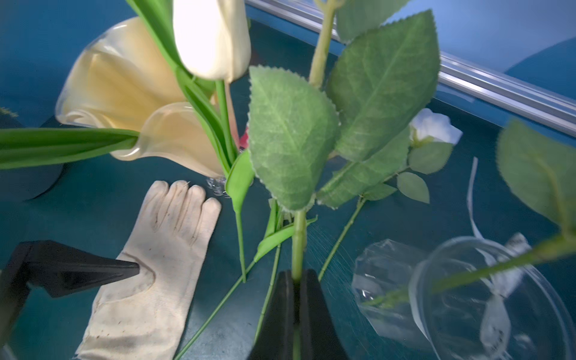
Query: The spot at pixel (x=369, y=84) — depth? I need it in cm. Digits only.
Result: 6.7
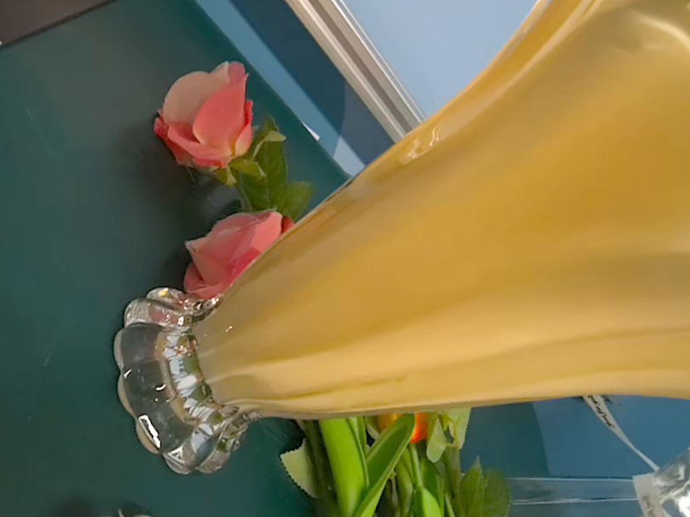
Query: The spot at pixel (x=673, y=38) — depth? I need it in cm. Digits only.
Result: 15.5
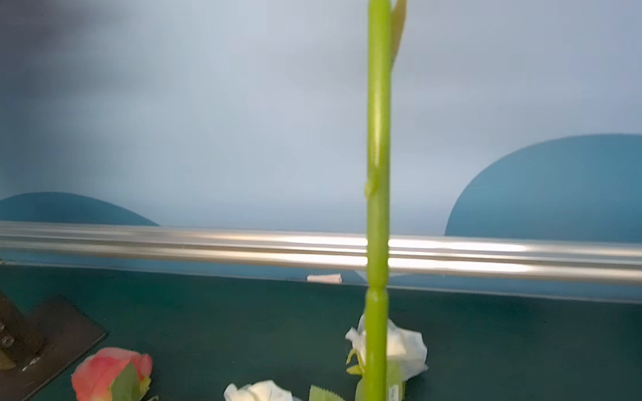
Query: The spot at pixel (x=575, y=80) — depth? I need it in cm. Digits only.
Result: 33.2
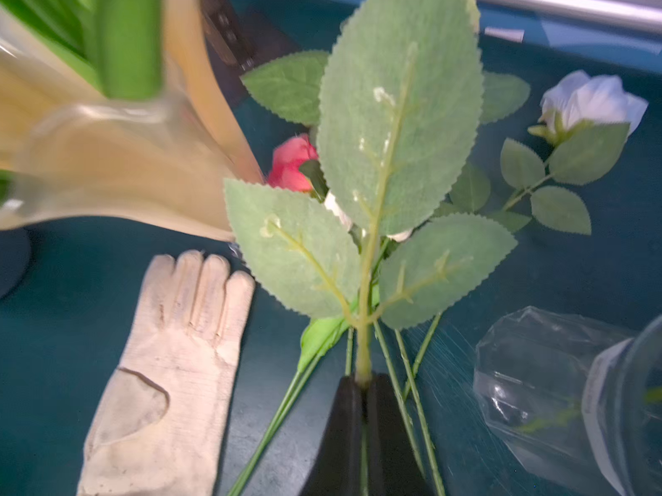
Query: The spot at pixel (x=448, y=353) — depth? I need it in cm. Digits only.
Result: 26.2
